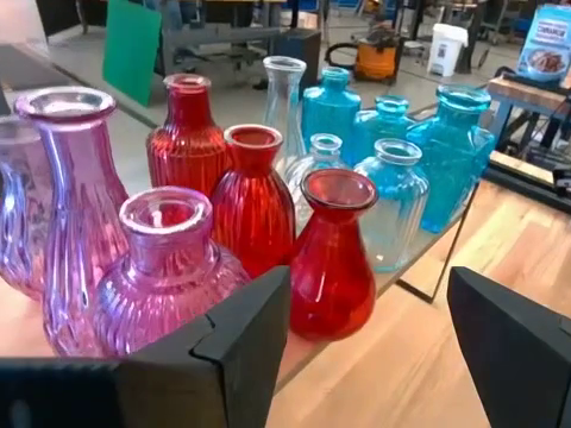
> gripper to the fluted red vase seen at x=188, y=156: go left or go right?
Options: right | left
left
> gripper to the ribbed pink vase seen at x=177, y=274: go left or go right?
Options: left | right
left
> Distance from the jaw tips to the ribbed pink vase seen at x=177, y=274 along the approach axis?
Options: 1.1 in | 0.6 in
1.1 in
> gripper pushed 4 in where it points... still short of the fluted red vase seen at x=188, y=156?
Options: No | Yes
Yes
